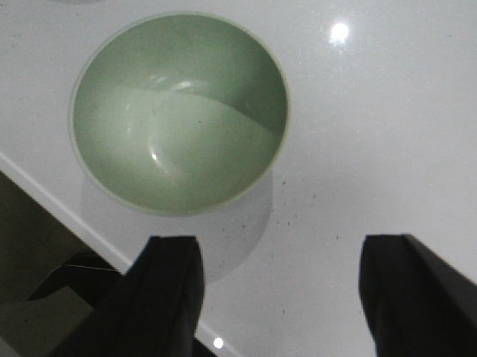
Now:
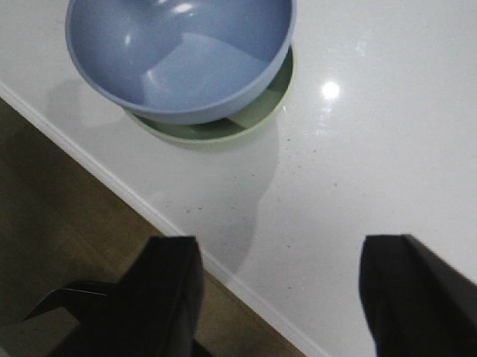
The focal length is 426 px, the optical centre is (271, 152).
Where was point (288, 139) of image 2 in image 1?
[283, 182]
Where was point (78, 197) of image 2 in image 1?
hidden
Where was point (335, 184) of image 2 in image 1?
[336, 235]
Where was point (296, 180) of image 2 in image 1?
[292, 232]
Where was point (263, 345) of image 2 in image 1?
hidden
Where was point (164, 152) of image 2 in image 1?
hidden
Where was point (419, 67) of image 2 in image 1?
[434, 88]
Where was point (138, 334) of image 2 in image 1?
on the gripper
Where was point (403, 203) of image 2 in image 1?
hidden
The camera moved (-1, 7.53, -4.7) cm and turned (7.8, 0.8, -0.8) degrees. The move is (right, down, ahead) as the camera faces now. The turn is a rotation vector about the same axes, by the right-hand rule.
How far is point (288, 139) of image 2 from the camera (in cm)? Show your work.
Match in image 1: (283, 182)
Lens distortion: small
Without the rotation = (283, 182) rotated by (-7.8, -0.8, 0.8) degrees = (276, 241)
Disparity in y = 241 − 139 = 102 px
Pixels from centre = 241 − 152 = 89 px
Depth = (focal length × move down − pixels from centre × move ahead) ÷ disparity = (426 × 7.53 − 89 × (-4.7)) ÷ 102 = (3207.78 − (-418.3)) ÷ 102 = 3626.08 ÷ 102 = 35.5 cm
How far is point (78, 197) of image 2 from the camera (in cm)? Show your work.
Match in image 1: hidden, so can't triangulate
Depth by eye ≈ 115.0 cm
